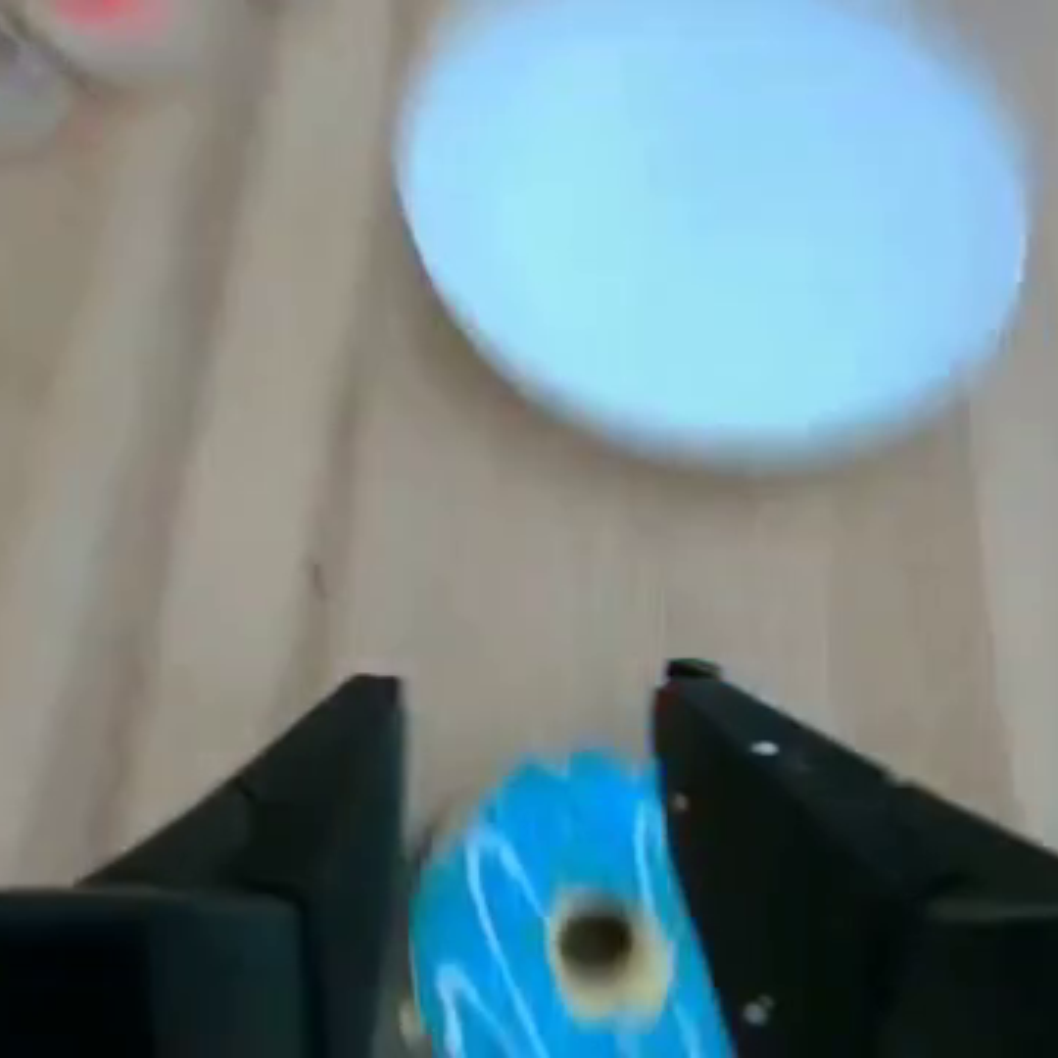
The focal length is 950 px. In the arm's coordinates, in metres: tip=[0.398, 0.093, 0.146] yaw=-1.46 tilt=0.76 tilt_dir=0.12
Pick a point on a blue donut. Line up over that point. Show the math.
Blue donut: pixel (565, 918)
Going straight down, the gripper lands at: (494, 808)
Gap right in the image ≈ 0.015 m
Gap up in the image ≈ -0.022 m
Image right, in the arm's axes = (cos(yaw), sin(yaw)) = (cos(-1.46), sin(-1.46)) = (0.111, -0.994)
Image up, in the arm's axes = (-sin(yaw), cos(yaw)) = (0.994, 0.111)
Move = gap right × image right + gap up × image up = 0.015 × (0.111, -0.994) + (-0.022) × (0.994, 0.111) = (-0.020, -0.017) m
Goal = tip + move = (0.398, 0.093) + (-0.020, -0.017) = (0.378, 0.076) m
Length of the move = √((-0.020)² + (-0.017)²) = 0.026 m
Already lined up (within 0.02 m)? 0.026 ≥ 0.02, so no
